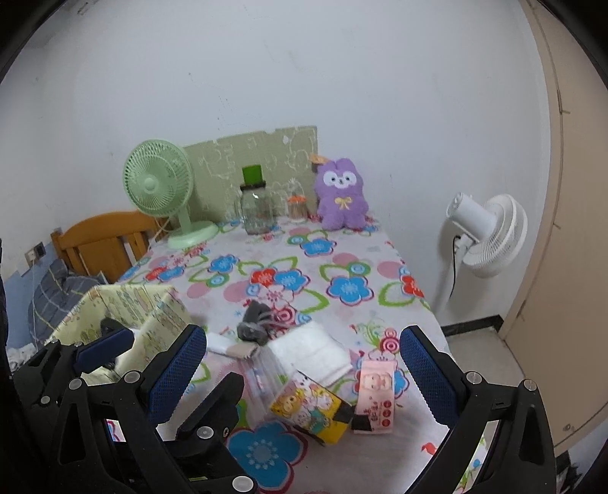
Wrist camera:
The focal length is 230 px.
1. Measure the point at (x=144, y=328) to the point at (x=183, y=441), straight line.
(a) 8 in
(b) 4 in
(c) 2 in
(a) 8 in
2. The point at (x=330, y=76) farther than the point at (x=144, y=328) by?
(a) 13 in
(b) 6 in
(a) 13 in
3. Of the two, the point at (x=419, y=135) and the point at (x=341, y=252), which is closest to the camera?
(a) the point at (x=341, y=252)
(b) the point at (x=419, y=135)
(a) the point at (x=341, y=252)
